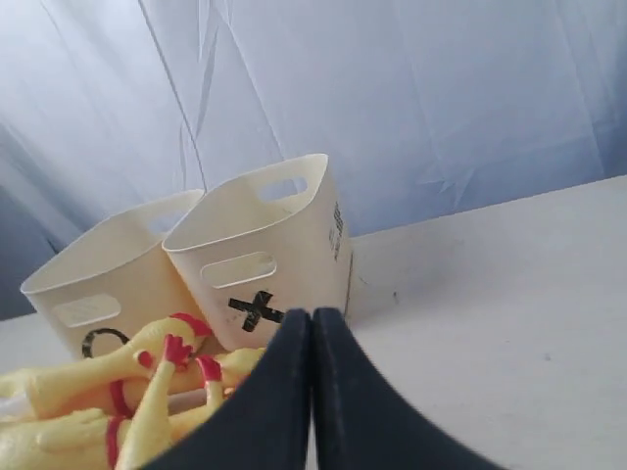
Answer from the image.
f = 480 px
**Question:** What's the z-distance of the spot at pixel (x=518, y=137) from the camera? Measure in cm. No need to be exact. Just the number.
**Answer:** 73

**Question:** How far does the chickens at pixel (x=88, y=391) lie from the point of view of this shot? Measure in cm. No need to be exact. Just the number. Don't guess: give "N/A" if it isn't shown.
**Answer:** 44

